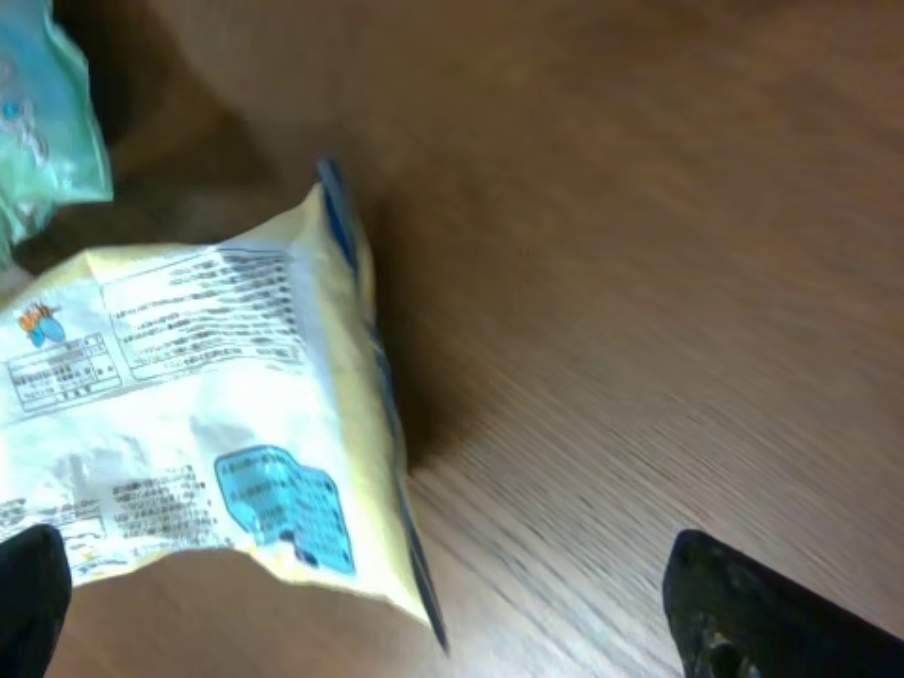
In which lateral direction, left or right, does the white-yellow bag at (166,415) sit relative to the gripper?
Left.
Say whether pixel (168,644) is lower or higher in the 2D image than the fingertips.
Lower.
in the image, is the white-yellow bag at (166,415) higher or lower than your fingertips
Higher.
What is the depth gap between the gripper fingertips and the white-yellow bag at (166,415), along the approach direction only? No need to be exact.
Approximately 4in.
